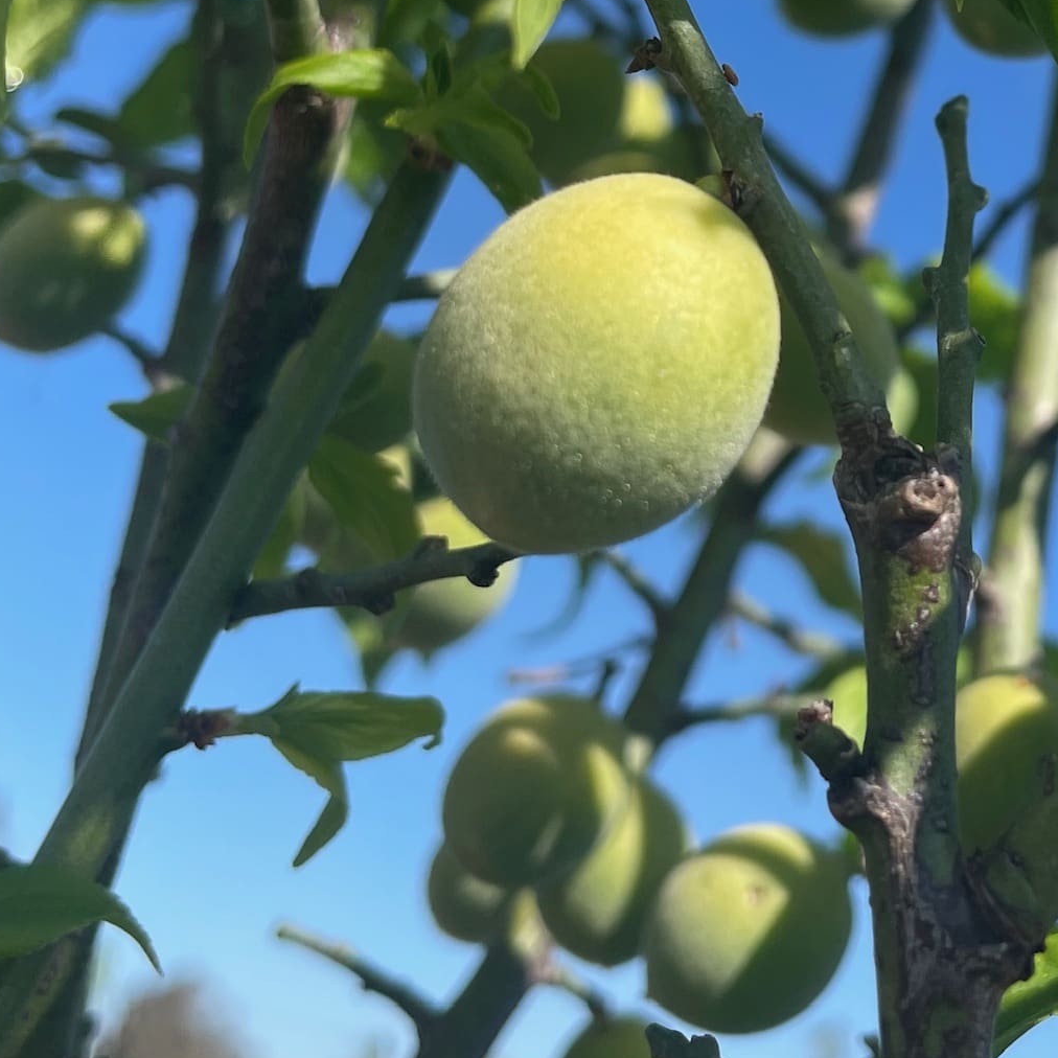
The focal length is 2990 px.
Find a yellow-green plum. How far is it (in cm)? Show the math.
Pixel: (597, 364)
Opposite edges: (473, 518), (730, 209)
Size in pixels = sqrt((730 - 473)**2 + (518 - 209)**2) = 402 px
Actual size ~ 3.7 cm
Distance from the camera = focal length * actual size / size in pixels = 2990 * 3.7 / 402 = 27.5 cm
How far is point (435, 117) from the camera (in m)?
0.30
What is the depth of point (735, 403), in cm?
28.0
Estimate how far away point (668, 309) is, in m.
0.27
